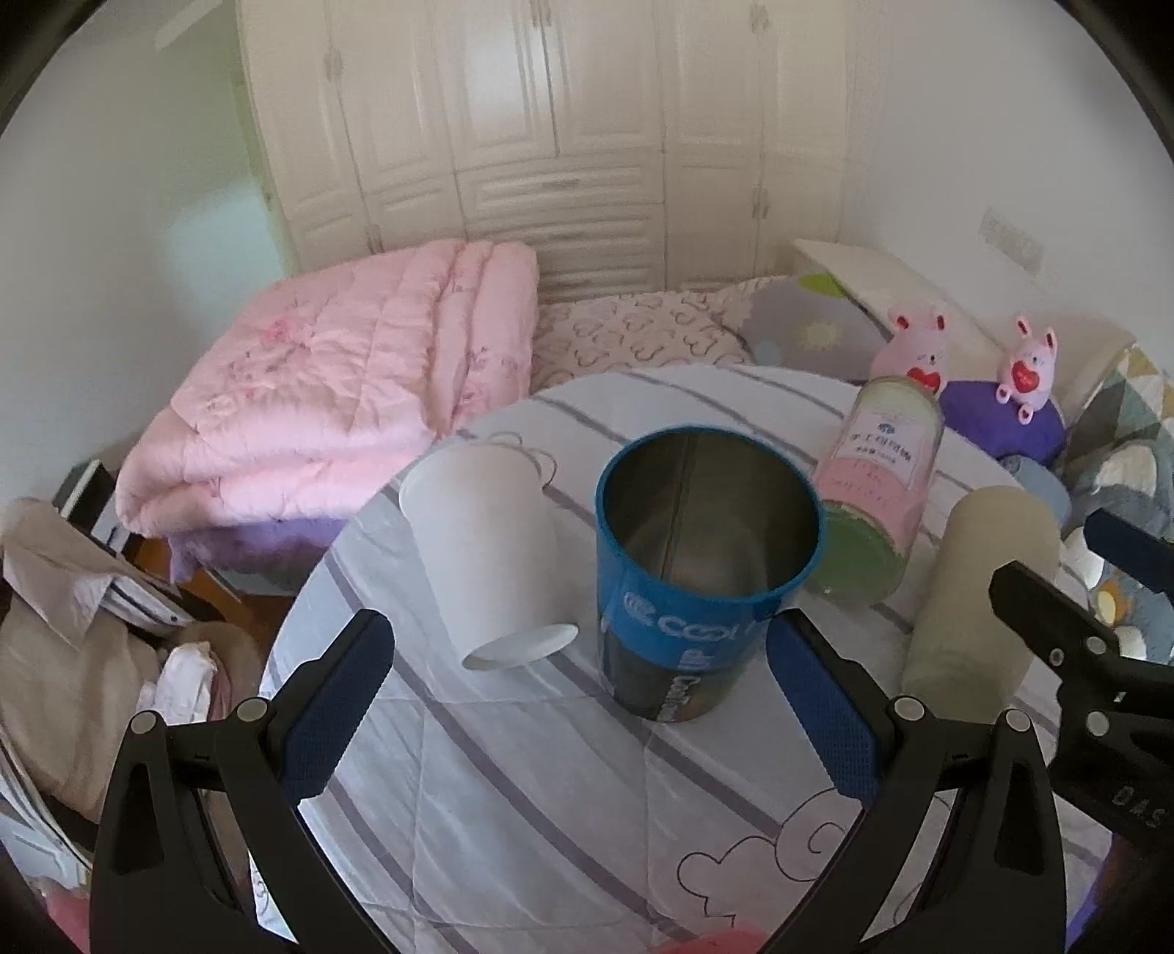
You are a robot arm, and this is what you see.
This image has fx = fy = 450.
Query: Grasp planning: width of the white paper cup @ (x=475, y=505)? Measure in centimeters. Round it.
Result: That'd be about 6 centimeters.
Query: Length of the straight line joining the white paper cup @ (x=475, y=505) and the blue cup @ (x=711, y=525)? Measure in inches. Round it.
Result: I'd say 4 inches.
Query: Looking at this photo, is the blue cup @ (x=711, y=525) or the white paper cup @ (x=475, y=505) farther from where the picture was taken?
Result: Farther: the white paper cup
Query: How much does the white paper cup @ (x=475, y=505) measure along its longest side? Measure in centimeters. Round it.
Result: Roughly 10 centimeters.
